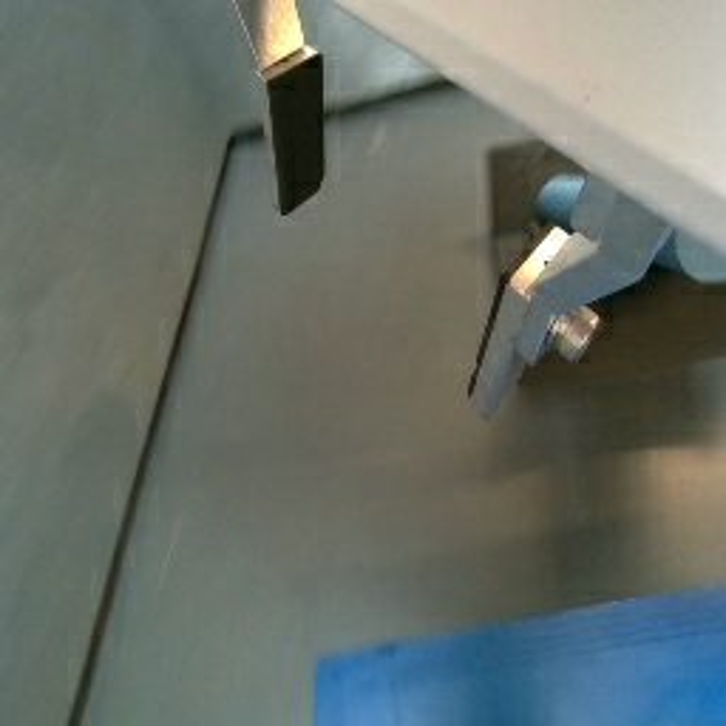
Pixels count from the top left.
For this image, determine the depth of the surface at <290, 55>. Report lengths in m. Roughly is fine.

0.14 metres

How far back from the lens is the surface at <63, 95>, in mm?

299 millimetres

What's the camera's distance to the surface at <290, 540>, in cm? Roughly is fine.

22 centimetres

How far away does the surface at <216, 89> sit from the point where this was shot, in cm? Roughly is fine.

39 centimetres

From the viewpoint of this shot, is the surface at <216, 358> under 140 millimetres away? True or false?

False

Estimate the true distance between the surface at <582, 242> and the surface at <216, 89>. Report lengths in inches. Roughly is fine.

15 inches

